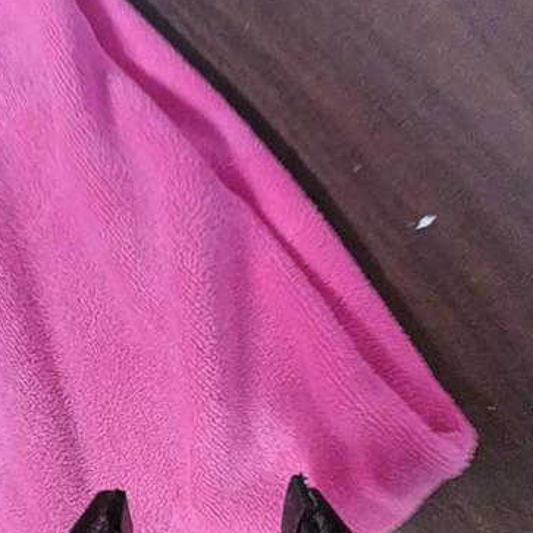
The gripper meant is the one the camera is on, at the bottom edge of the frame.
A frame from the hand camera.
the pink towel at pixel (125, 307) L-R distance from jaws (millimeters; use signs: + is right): -24
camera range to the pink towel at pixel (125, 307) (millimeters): 150
